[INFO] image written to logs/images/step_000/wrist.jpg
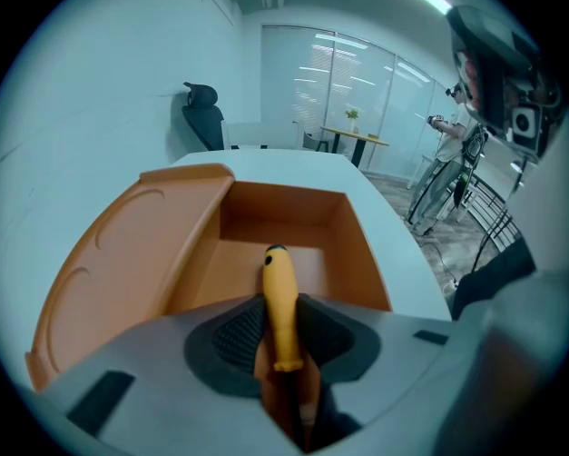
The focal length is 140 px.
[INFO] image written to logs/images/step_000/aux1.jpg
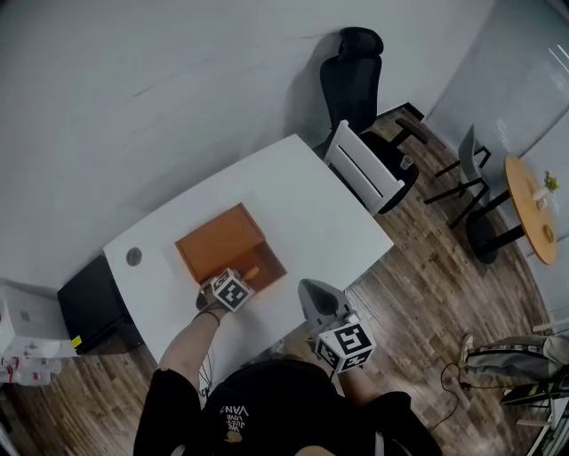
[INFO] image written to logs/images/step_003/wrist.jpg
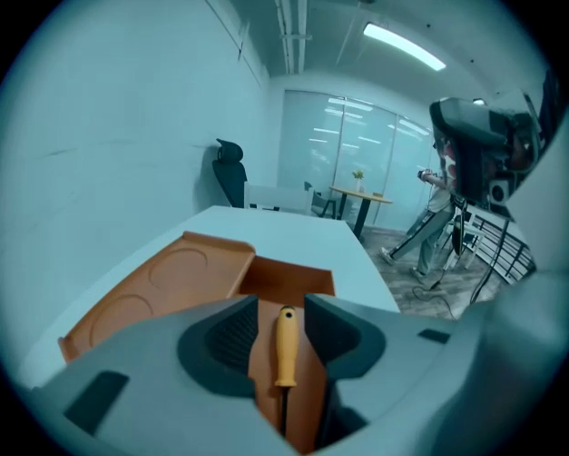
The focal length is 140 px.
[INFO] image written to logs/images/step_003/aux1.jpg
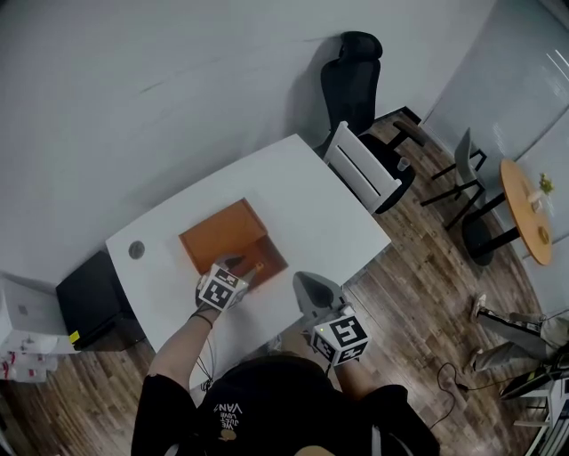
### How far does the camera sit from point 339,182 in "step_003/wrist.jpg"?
246.4 centimeters

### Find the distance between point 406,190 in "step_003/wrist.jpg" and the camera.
233.0 centimeters

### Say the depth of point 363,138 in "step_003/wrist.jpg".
207.4 centimeters

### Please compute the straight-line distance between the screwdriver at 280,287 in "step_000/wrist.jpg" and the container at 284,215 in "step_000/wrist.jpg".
8.7 centimeters

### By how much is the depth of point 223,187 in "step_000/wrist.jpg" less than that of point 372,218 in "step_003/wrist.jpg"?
242.6 centimeters

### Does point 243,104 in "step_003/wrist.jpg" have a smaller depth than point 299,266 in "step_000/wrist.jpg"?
no

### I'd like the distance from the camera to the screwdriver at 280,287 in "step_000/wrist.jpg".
10.0 centimeters

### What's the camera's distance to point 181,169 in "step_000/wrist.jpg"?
12.2 centimeters

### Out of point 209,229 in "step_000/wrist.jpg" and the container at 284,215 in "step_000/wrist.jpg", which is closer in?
point 209,229 in "step_000/wrist.jpg"

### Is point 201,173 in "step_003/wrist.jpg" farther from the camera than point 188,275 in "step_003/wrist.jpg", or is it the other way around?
point 201,173 in "step_003/wrist.jpg"

